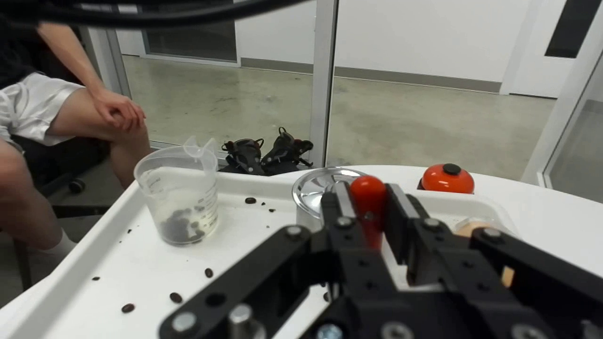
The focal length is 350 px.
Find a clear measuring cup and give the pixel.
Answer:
[177, 192]

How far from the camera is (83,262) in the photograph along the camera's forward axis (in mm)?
329

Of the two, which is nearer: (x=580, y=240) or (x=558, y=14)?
(x=580, y=240)

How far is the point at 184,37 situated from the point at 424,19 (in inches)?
82.74

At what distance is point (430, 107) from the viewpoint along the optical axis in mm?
2676

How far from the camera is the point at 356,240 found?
11.7 cm

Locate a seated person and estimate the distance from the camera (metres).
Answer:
(40,100), 0.984 metres

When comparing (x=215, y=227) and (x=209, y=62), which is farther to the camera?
(x=209, y=62)

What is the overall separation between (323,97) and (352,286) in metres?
1.569

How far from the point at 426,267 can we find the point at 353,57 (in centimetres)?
313.6

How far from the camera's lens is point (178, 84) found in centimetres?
281.0

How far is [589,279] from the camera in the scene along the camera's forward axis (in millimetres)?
101

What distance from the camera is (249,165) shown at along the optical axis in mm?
1572

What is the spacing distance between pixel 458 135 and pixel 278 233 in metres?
2.436

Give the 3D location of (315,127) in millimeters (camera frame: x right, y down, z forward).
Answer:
(73, -204, 1696)

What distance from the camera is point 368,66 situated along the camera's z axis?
3067 mm

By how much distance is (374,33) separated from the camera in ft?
9.548

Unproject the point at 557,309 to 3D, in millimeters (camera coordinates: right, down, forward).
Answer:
(75, 41, 101)

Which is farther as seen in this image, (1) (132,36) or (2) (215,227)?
(1) (132,36)
